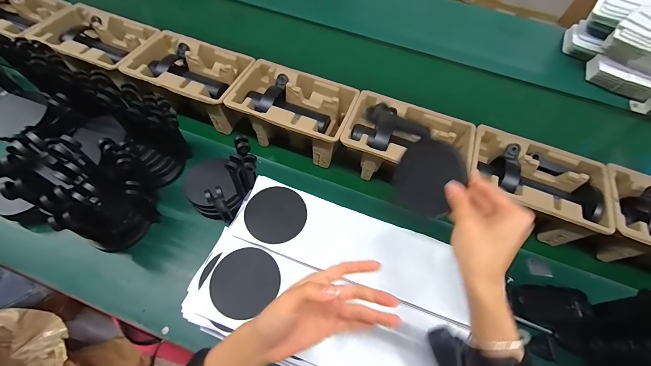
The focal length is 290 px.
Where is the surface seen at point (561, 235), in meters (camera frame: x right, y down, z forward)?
(0.412, 0.092, 0.513)

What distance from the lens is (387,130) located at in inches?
20.46

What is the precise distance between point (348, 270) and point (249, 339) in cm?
12.3

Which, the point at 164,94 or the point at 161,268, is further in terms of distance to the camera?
the point at 164,94

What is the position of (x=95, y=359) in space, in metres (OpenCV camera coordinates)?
(-0.700, 0.535, 0.858)

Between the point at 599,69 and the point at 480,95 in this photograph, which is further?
the point at 480,95

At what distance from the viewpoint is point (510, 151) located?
531mm

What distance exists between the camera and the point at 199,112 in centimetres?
69.7

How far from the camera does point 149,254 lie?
0.486 meters

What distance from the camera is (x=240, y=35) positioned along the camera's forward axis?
1.369m

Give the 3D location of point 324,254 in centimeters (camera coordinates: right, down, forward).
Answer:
(-0.3, 10.8, 43.6)

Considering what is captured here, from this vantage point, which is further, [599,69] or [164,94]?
[599,69]

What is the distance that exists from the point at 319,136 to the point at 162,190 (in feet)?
1.012

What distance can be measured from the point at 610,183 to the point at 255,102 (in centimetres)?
63.1

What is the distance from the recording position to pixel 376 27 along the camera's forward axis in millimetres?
1668

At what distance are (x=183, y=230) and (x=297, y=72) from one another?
0.378m

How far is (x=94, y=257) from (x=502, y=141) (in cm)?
74.1

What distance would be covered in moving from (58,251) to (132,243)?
12.8 centimetres

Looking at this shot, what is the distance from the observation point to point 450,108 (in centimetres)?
122.3

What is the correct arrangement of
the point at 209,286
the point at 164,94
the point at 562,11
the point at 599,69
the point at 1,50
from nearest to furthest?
the point at 209,286
the point at 1,50
the point at 164,94
the point at 599,69
the point at 562,11

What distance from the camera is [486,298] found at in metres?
0.281

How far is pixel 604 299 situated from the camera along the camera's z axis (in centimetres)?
45.9

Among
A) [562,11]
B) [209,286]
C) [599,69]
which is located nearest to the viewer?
[209,286]
